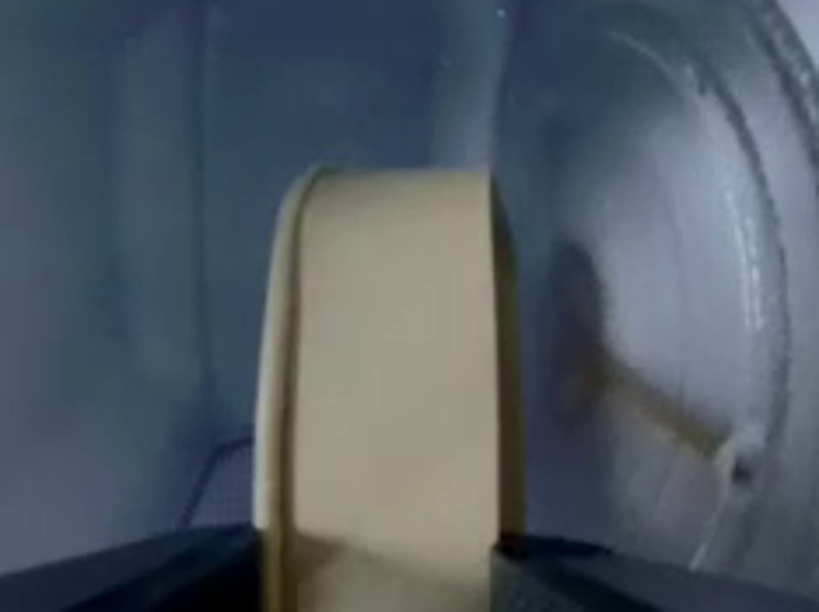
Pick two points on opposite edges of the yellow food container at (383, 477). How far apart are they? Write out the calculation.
True size ≈ 5.2 cm
Edges: (257, 484), (519, 484)
Apparent size = 519 - 257 = 262 px
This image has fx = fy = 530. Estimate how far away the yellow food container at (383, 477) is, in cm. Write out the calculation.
Depth = focal length * true size / apparent size = 530 * 5.2 / 262 = 10.5 cm
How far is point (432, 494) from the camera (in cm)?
9.8
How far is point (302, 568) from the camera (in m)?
0.096
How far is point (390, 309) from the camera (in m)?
0.105
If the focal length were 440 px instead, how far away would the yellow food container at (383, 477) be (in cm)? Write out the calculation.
Depth = focal length * true size / apparent size = 440 * 5.2 / 262 = 8.7 cm
